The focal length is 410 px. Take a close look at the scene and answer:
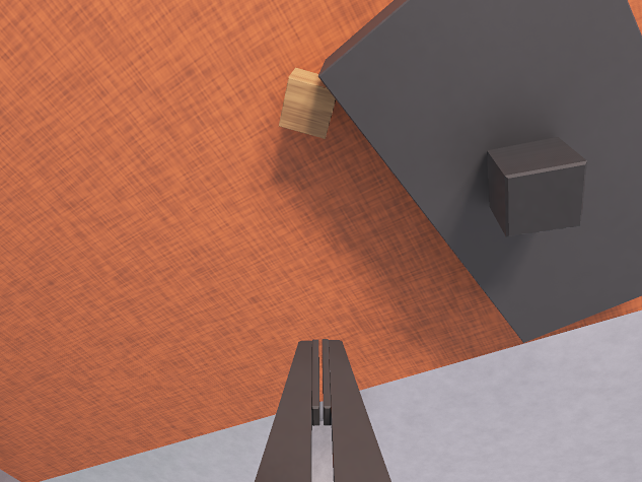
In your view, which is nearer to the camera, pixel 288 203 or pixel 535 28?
pixel 535 28

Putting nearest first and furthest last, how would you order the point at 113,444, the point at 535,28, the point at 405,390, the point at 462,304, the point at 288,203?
the point at 535,28 → the point at 288,203 → the point at 462,304 → the point at 113,444 → the point at 405,390

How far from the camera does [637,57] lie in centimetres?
19.6

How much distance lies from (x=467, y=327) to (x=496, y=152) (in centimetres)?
20.1

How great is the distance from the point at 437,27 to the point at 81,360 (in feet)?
1.558

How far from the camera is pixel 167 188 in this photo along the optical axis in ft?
1.049

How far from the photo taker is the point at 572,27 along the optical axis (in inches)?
7.55

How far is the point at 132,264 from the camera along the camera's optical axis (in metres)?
0.367

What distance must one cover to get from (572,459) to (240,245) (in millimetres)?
2117

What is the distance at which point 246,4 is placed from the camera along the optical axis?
0.244 metres

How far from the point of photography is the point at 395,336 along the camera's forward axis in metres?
0.387

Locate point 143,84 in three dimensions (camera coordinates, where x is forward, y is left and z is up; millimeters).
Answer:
(276, 123, 108)

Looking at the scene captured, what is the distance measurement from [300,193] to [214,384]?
0.261 meters

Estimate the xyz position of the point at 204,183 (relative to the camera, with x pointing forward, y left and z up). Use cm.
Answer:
(31.4, 9.1, 4.5)

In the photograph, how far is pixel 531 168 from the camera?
19.7cm

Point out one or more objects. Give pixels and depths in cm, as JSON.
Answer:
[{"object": "box", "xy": [516, 86], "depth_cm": 20.8}, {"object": "cube", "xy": [306, 105], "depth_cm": 24.4}]

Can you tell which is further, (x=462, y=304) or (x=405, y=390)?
(x=405, y=390)

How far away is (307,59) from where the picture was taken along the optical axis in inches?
10.17
